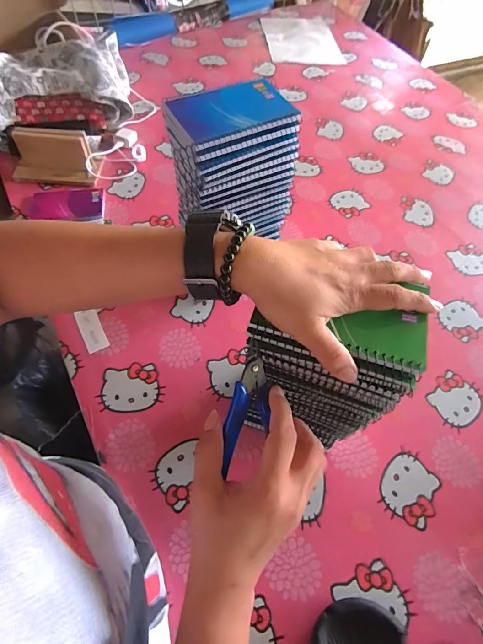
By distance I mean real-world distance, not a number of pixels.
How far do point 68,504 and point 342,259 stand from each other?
0.921 feet

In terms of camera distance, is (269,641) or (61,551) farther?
(269,641)

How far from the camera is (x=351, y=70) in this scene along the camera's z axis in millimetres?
1057

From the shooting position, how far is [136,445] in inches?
18.93

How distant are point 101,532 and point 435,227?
0.77 m

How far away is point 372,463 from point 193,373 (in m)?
0.28

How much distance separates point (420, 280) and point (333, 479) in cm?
29.9

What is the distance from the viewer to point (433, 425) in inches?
20.52

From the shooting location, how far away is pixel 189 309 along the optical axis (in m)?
0.59

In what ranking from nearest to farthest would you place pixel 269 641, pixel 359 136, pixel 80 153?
1. pixel 269 641
2. pixel 80 153
3. pixel 359 136

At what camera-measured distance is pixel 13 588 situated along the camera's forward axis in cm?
18.7

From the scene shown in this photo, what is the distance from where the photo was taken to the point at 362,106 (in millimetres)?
959

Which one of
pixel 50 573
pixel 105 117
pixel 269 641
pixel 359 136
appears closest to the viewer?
pixel 50 573

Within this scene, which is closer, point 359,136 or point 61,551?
point 61,551

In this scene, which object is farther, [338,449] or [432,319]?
[432,319]

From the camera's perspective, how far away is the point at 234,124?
14.88 inches

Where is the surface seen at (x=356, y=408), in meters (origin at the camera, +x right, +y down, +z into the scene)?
(0.105, 0.079, 0.331)

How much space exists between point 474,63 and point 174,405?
96.16 inches

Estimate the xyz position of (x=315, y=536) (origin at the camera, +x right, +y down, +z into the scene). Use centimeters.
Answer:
(9.0, 26.1, 43.9)

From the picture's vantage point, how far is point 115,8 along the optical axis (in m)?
1.21

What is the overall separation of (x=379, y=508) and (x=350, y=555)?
0.222ft

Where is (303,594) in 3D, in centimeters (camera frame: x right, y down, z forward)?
(7.0, 31.0, 41.1)

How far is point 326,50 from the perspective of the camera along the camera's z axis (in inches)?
43.34
